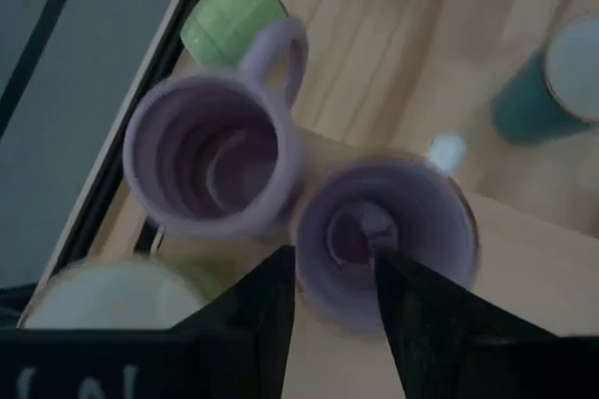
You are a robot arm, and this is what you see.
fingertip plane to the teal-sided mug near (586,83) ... 21.0 cm
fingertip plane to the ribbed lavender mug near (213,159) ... 13.3 cm
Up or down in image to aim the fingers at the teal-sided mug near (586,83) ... up
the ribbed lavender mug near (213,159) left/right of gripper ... left
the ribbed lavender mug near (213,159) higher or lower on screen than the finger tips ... higher
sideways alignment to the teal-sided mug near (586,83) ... right by 21.5 cm
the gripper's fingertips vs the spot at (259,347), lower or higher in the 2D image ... higher
